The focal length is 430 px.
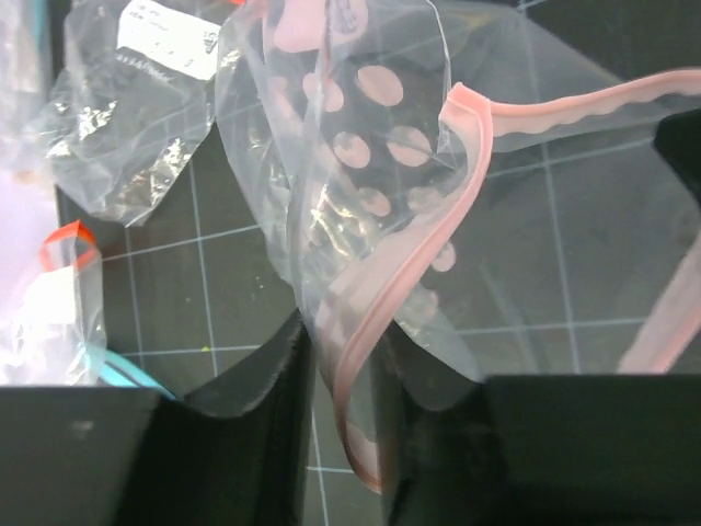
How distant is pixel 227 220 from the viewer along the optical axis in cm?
40.1

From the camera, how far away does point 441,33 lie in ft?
0.99

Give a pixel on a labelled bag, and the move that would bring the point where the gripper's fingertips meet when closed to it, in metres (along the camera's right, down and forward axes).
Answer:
[131,153], offset (-0.208, -0.125, 0.261)

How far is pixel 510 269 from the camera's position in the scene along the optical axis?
0.29 metres

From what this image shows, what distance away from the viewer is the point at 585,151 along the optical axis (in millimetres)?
273

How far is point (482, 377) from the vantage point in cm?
30.4

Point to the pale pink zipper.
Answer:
(475,180)

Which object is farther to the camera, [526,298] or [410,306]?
[410,306]

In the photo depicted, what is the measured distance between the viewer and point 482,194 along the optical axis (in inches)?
11.85

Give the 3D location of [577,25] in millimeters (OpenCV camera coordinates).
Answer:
(145, -153, 272)

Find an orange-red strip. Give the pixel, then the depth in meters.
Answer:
(68, 232), 0.385 meters

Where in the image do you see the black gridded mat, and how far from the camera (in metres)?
(208, 285), 0.413 metres

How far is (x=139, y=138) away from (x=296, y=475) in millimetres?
406

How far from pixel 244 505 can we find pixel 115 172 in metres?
0.42

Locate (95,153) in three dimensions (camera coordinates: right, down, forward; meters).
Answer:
(-0.254, -0.111, 0.424)

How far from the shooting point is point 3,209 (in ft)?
1.68

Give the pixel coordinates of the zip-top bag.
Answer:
(274, 164)

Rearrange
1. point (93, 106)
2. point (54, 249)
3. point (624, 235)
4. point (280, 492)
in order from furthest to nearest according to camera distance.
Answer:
point (93, 106)
point (54, 249)
point (624, 235)
point (280, 492)

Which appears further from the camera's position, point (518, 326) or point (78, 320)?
point (78, 320)

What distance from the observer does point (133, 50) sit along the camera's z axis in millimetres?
423

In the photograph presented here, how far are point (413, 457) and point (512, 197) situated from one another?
0.861 feet

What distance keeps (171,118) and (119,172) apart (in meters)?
0.07
